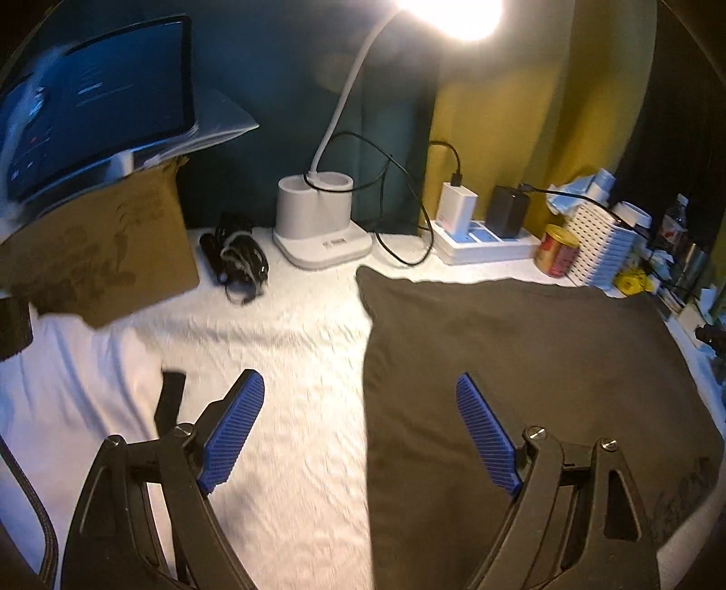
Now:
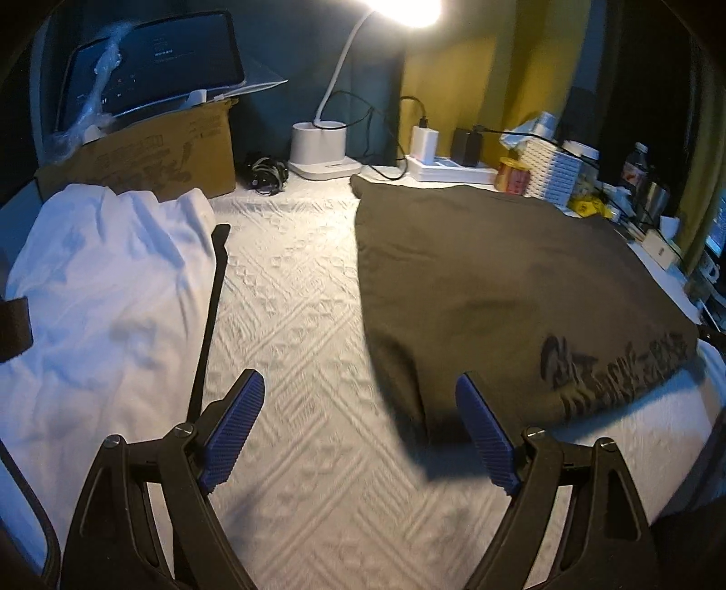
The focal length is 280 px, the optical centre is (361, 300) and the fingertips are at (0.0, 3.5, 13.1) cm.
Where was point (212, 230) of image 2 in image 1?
[157, 401]
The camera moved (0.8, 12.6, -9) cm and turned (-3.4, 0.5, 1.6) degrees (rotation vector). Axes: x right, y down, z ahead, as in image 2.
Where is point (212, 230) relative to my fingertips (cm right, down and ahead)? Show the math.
In image 1: (157, 401)
Lens distortion: too large to triangulate
Depth by eye ~ 22.5 cm
Right of the camera ~ -13.6 cm
Down from the camera ~ -6.4 cm
From the fingertips = (right, down, depth) - fingertips = (-13.6, -6.4, 22.5) - (0.0, 3.5, 13.1) = (-13.6, -9.9, 9.4) cm
Is that point where the fingertips would close? no
